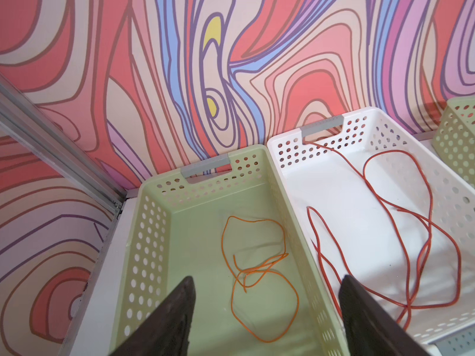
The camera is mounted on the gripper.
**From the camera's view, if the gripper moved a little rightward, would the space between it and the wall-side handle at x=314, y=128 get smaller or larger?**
Smaller.

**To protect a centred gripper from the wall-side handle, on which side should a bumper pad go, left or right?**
Right.

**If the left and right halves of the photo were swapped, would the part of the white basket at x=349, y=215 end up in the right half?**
No.

